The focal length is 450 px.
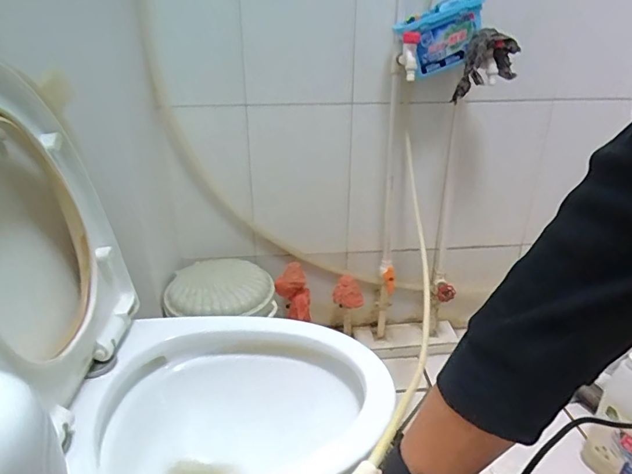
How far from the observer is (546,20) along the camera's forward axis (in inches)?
40.77

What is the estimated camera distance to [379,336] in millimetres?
1295

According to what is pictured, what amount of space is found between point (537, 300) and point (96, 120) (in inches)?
35.49

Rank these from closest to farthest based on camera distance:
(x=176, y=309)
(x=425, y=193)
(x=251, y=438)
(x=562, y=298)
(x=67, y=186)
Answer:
1. (x=562, y=298)
2. (x=67, y=186)
3. (x=251, y=438)
4. (x=176, y=309)
5. (x=425, y=193)

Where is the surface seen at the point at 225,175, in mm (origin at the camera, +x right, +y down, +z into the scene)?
(-295, -200, 1476)

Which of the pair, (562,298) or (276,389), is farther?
(276,389)

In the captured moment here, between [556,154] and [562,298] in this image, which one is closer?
[562,298]

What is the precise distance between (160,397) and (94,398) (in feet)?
0.39

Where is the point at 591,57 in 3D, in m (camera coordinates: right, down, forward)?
(0.658, -0.430, 1.082)

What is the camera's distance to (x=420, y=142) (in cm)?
107.3

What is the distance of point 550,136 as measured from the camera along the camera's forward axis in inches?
45.12

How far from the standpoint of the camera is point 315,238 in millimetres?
1290

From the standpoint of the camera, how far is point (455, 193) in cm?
116.2

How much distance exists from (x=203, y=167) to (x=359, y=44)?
0.60 m

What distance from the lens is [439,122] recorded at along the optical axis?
1063mm

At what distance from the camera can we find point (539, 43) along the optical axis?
3.451 ft

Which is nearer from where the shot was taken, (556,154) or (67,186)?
(67,186)

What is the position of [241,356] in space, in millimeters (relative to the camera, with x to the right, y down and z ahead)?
(-132, 211, 798)

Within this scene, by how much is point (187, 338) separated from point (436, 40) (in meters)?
0.74

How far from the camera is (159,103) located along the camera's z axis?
3.282 ft

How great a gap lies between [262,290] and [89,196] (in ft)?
1.53

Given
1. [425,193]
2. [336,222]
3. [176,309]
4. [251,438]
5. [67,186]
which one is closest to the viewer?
[67,186]

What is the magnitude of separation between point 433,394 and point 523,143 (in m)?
1.00
